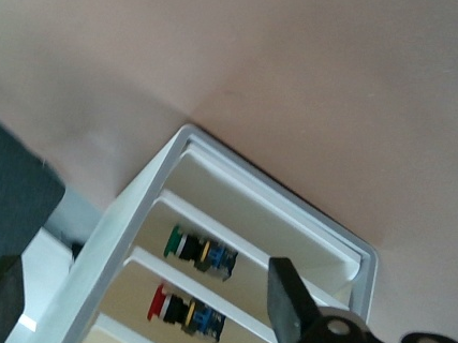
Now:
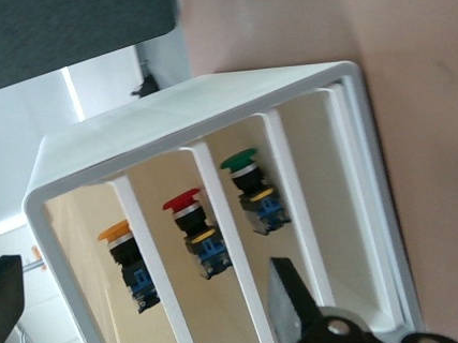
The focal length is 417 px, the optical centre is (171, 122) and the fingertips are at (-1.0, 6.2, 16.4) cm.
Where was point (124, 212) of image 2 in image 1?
out of view
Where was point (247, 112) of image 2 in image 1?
[148, 204]
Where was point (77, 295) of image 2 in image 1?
out of view
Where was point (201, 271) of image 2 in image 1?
[210, 341]
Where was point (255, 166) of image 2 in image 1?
[186, 236]
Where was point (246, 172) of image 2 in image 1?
[183, 245]
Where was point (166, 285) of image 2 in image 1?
out of view
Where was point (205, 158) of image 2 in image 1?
[147, 257]
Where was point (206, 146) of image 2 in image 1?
[140, 248]
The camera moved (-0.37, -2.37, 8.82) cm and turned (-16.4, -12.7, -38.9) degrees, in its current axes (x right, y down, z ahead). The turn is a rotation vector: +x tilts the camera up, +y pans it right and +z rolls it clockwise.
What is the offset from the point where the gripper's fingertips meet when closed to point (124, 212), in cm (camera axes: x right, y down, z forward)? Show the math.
Same point in image 1: out of view, so can't triangulate
Depth by eye ≈ 30.9 cm
Right of the camera = (x - centre x) * depth / focal length = (124 - 171) * 30.9 / 417 = -3.5 cm
Down from the camera = (y - centre y) * depth / focal length = (212 - 122) * 30.9 / 417 = 6.7 cm
Offset = (right, down, depth) - fingertips = (-3.5, 6.7, 30.9) - (-1.0, 6.2, 16.4) = (-2.5, 0.5, 14.5) cm
Is that point where the fingertips would close? no
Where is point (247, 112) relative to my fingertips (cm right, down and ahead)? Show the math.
Same point in image 1: (148, 204)
Lens distortion: small
With the camera's turn undone = (148, 204) rotated by (16.4, 12.7, 38.9) degrees = (227, 90)
Parallax in y = 90 - 112 = -22 px
Pixels from centre = 90 - 122 = -32 px
Depth = (focal length * move down - pixels from centre * move ahead) / parallax = (417 * (-2.37) - (-32) * 8.82) / (-22) = (-988.29 - (-282.24)) / (-22) = -706.05 / (-22) = 32.1 cm
Right of the camera = (x - centre x) * depth / focal length = (247 - 171) * 32.1 / 417 = 5.9 cm
Down from the camera = (y - centre y) * depth / focal length = (112 - 122) * 32.1 / 417 = -0.8 cm
Offset = (right, down, depth) - fingertips = (5.9, -0.8, 32.1) - (-1.0, 6.2, 16.4) = (6.9, -7.0, 15.7) cm
Is that point where the fingertips would close? no
